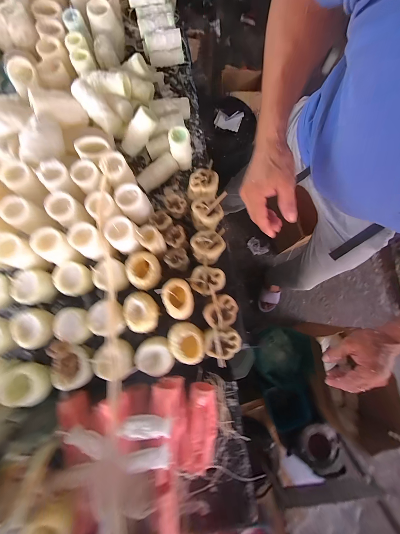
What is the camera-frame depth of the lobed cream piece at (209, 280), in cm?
44.5
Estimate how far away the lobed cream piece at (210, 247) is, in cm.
45.3
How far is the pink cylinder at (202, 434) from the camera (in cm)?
43.2
